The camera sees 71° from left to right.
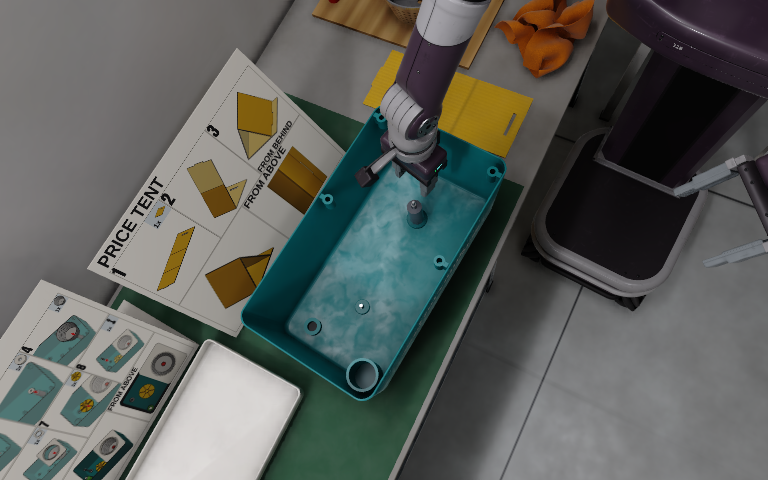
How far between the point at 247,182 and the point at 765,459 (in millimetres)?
1632

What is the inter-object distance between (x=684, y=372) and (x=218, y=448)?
1388mm

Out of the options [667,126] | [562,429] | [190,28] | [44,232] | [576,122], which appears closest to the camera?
[44,232]

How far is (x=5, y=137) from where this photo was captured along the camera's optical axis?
0.757 meters

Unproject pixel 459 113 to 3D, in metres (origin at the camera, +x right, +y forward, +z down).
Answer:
(0.152, 1.092, -0.255)

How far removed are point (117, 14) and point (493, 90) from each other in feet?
2.251

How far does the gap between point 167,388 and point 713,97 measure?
49.41 inches

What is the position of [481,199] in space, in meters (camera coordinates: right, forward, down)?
(0.185, 1.031, -0.077)

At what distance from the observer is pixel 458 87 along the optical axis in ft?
3.641

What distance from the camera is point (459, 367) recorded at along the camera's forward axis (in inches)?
68.65

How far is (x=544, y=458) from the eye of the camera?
1632 mm

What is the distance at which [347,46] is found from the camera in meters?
1.180

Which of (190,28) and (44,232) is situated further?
(190,28)

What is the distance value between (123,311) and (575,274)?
1218mm

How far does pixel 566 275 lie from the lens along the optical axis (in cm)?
168.7

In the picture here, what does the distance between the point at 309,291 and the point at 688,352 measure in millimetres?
1274

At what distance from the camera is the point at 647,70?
121.4cm

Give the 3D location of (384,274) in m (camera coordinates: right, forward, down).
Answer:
(0.001, 1.015, 0.065)

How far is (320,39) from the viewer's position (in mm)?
1196

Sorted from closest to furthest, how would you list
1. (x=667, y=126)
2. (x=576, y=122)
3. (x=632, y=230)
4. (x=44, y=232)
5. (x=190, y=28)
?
1. (x=44, y=232)
2. (x=190, y=28)
3. (x=667, y=126)
4. (x=632, y=230)
5. (x=576, y=122)

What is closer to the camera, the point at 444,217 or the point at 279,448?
the point at 279,448

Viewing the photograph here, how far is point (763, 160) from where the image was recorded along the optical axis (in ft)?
2.159

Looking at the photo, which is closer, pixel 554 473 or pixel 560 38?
pixel 560 38
